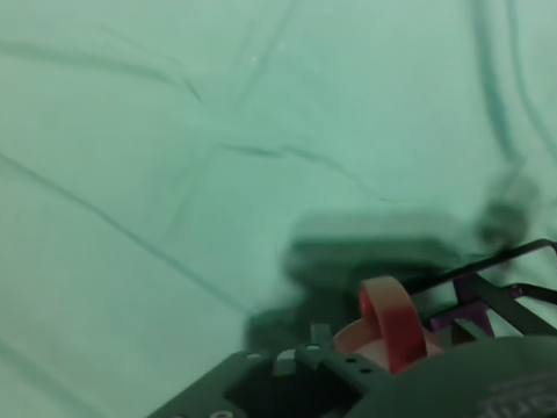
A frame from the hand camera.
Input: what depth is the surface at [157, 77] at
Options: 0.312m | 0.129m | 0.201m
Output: 0.312m
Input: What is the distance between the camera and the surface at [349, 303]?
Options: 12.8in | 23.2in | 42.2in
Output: 12.8in
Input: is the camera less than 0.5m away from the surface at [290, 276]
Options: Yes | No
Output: Yes
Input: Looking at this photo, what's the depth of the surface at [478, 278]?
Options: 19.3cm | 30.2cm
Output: 30.2cm
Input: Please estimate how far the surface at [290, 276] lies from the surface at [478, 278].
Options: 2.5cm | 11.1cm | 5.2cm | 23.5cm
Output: 11.1cm
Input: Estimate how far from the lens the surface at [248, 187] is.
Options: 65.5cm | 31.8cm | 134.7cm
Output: 31.8cm
